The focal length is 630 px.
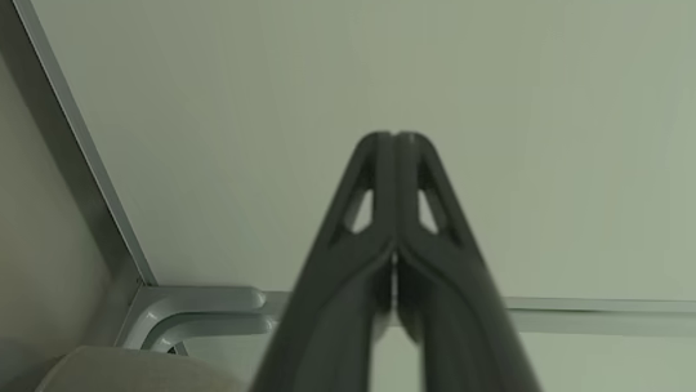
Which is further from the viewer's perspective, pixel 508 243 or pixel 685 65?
pixel 508 243

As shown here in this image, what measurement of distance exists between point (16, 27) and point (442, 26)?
0.506 meters

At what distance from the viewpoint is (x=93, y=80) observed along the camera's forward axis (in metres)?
0.703

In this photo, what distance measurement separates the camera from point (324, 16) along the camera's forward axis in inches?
24.03

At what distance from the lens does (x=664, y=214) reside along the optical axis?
2.334ft

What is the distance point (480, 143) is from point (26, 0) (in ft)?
1.658

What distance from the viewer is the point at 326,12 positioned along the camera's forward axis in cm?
60.8

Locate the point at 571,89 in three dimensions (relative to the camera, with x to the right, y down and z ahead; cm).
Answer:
(22.9, -10.8, 62.3)

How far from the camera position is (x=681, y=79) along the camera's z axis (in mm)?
593

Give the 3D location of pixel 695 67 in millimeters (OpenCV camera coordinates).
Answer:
(337, -123, 580)

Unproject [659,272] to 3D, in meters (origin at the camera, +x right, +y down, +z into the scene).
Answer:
(0.388, 0.095, 0.779)

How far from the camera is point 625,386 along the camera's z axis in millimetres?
912

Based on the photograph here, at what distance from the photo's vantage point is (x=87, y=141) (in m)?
0.766

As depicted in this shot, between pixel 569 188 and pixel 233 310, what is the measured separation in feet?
1.679

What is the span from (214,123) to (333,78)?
6.15 inches

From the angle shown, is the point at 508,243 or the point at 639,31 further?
the point at 508,243

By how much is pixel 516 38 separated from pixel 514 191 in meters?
0.204

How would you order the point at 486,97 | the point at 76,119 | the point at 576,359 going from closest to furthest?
the point at 486,97 < the point at 76,119 < the point at 576,359

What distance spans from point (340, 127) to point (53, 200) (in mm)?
400

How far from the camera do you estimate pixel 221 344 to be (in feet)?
3.297

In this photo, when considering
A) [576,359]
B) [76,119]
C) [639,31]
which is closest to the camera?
[639,31]

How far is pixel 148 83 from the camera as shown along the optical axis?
0.695 metres

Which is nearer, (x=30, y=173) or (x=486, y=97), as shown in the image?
(x=486, y=97)
